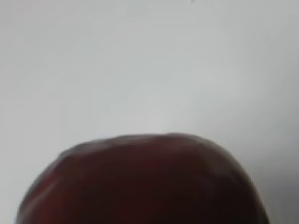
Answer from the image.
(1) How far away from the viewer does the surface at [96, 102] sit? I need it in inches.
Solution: 14 in
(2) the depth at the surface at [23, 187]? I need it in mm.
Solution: 350 mm
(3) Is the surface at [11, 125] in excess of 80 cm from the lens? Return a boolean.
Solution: false
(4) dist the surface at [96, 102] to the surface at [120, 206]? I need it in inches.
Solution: 10 in
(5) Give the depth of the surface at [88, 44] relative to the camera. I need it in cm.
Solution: 35 cm
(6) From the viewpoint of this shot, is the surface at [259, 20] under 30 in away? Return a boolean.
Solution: true
